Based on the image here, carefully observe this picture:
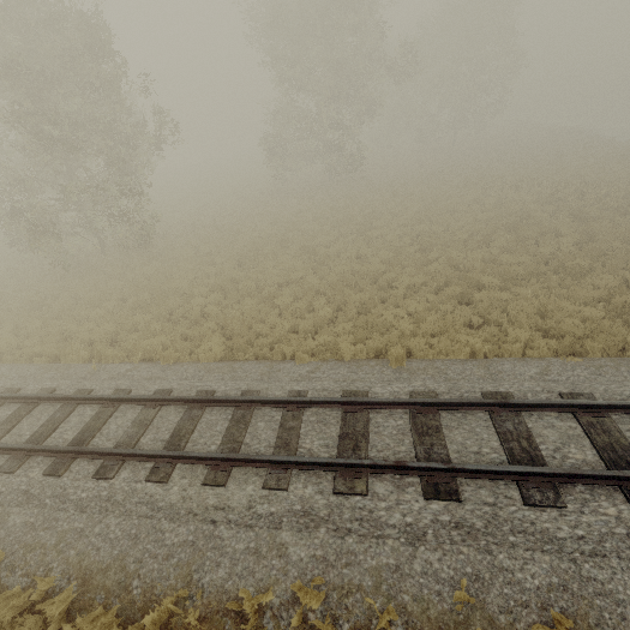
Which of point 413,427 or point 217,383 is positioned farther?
point 217,383

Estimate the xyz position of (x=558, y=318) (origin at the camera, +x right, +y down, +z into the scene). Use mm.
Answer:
(6453, 111, 10611)

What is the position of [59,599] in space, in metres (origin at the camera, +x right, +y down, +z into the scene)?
(-3.59, 3.99, 5.12)

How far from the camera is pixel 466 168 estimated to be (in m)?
30.1

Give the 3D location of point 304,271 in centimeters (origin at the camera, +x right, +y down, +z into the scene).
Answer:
(-46, -169, 1520)

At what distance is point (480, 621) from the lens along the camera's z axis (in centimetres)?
467

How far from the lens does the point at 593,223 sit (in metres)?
16.6

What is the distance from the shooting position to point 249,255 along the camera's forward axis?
18449 millimetres

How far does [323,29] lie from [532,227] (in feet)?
62.1

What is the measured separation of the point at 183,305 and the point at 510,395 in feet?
37.9

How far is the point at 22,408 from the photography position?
871 cm

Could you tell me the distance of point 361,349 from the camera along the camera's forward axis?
1025cm

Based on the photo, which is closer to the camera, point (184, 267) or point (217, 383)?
point (217, 383)

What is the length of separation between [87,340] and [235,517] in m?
9.11

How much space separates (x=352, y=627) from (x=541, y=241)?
15.3 metres

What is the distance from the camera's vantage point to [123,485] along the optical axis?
6578mm

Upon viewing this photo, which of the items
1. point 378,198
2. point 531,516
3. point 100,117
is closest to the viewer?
point 531,516

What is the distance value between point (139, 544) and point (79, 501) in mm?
1593

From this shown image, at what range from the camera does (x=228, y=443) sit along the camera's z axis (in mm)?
7174

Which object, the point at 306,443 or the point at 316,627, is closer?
the point at 316,627

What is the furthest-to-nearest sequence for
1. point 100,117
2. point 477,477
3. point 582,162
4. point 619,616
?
1. point 582,162
2. point 100,117
3. point 477,477
4. point 619,616

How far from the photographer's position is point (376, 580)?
508cm
